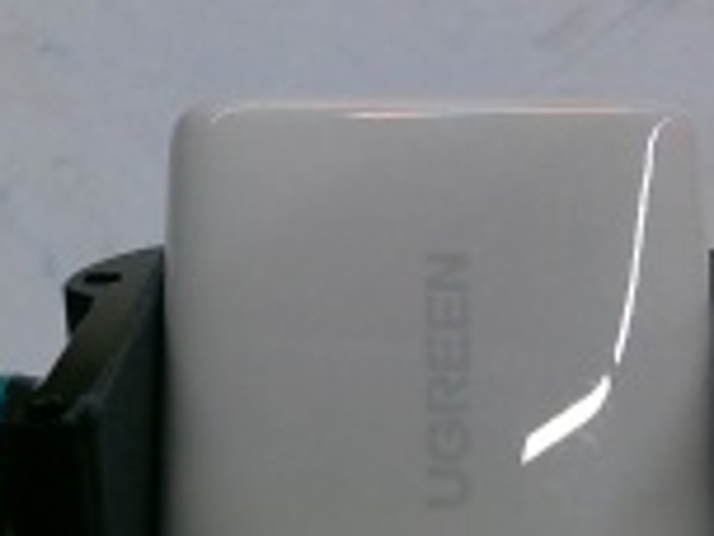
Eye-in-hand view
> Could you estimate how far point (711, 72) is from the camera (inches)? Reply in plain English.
Point (711, 72) appears at a camera distance of 10.0 inches.
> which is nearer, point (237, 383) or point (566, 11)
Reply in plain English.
Point (237, 383) and point (566, 11) differ in depth, and the closer of them is point (237, 383).
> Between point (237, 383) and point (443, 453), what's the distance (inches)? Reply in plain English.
The estimated distance from point (443, 453) to point (237, 383) is 0.8 inches.
